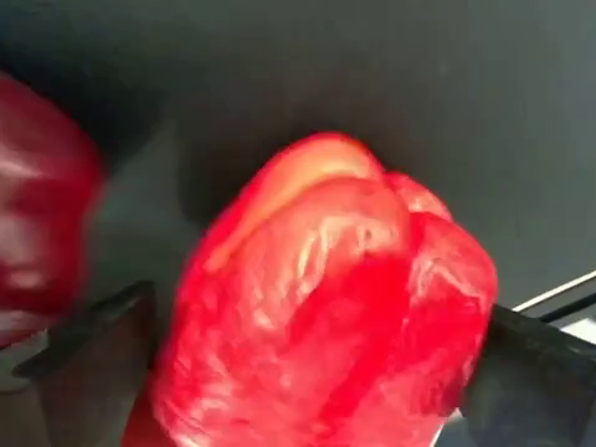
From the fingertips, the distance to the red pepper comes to 4 centimetres.
